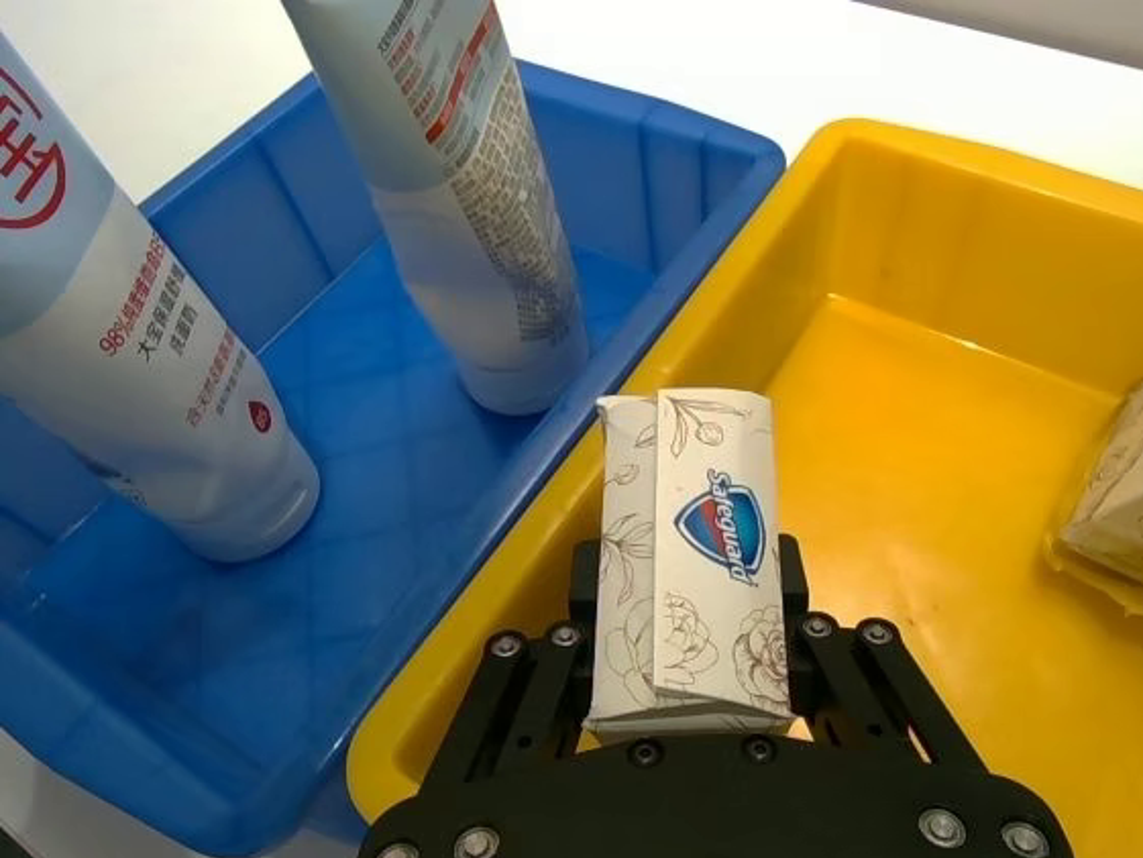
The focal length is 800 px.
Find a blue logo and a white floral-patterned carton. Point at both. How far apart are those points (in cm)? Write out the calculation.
Blue logo: at (722, 524), depth ~ 15.3 cm
White floral-patterned carton: at (689, 653), depth ~ 14.3 cm
Difference across the image ~ 2.3 cm
Depth difference = 15.3 - 14.3 = 1.0 cm
Distance = sqrt(difference across the image**2 + depth difference**2) = sqrt(2.3**2 + 1.0**2) = 2.5 cm
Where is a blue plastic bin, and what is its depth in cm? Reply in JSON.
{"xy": [196, 691], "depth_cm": 24.1}
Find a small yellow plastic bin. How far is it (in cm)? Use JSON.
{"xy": [944, 306], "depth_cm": 27.1}
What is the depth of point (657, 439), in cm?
16.1
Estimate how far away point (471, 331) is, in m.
0.24
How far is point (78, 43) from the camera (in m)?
0.44
